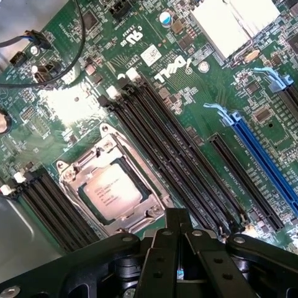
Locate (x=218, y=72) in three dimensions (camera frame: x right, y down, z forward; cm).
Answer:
(5.2, -5.7, 18.1)

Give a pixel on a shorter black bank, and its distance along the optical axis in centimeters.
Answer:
[52,205], 23.2 centimeters

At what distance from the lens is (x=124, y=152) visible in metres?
0.204

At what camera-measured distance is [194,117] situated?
191mm

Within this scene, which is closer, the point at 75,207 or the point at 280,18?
the point at 280,18

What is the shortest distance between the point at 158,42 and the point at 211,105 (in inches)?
2.53

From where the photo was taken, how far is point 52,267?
0.085m

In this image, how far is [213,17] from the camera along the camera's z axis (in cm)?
16.7

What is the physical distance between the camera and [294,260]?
0.086m

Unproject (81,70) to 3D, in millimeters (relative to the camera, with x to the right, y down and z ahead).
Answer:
(-56, -65, 204)

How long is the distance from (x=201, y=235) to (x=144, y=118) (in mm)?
111

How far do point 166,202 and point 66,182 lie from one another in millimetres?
92

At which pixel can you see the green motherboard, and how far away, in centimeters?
(207, 118), 18.9 centimeters

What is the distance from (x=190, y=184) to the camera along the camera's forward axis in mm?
196

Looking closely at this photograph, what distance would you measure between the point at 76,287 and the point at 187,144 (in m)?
0.132

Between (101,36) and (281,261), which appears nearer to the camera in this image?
(281,261)

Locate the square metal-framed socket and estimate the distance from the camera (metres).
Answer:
(116,186), 0.208 metres

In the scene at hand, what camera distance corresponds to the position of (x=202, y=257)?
0.089 metres

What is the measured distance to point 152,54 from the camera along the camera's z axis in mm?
189

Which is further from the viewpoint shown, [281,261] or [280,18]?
[280,18]
